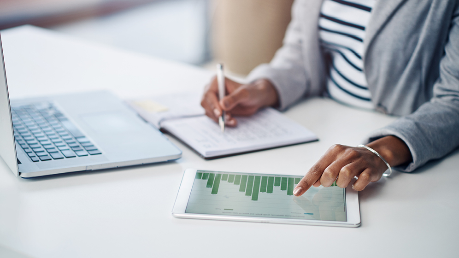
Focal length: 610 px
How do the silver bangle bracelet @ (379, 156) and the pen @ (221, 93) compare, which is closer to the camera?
silver bangle bracelet
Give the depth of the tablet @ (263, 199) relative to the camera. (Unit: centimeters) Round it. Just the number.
67
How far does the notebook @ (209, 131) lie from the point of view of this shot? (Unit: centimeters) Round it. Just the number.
82
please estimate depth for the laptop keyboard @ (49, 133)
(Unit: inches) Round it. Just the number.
30
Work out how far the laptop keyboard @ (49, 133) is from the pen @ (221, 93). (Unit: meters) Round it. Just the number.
0.24
